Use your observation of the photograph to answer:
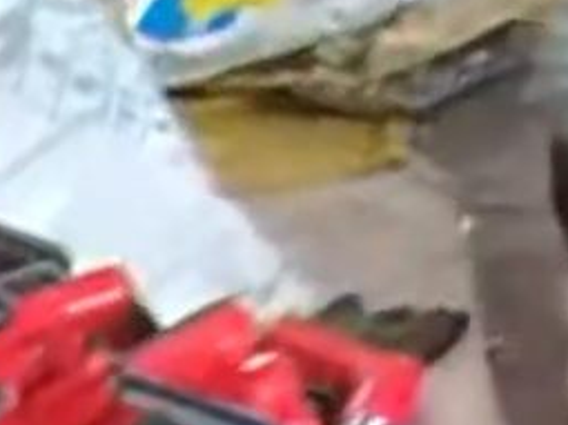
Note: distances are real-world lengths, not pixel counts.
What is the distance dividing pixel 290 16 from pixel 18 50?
1.876 feet

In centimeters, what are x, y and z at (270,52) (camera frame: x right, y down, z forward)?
(-1.5, -17.9, 169.8)

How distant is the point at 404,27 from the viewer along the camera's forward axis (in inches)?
65.07

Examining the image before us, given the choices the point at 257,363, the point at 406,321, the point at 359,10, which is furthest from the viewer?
the point at 359,10

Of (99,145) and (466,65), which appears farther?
(466,65)

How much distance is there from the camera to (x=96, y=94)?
3.716 ft

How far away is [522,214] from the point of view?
125.3cm

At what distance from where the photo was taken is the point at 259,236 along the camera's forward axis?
3.999 feet

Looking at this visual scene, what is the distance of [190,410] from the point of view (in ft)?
2.67

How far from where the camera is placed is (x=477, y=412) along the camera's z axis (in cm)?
95.5

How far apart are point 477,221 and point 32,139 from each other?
0.37 m

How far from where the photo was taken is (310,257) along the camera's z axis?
1.24 m

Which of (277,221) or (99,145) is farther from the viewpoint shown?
(277,221)

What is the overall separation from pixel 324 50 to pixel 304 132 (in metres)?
0.21

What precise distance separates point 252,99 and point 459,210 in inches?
20.05

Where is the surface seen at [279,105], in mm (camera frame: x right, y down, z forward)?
(-5, -123, 1752)

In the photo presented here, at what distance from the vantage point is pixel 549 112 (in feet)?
6.20

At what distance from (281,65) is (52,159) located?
0.65 m

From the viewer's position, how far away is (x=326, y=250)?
125.2 cm

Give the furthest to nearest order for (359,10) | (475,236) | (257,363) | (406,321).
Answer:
(359,10)
(475,236)
(406,321)
(257,363)

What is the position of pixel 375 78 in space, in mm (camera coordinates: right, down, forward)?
(100, -148, 1694)

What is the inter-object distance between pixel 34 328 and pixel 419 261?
436mm

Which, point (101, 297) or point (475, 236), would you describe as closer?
point (101, 297)
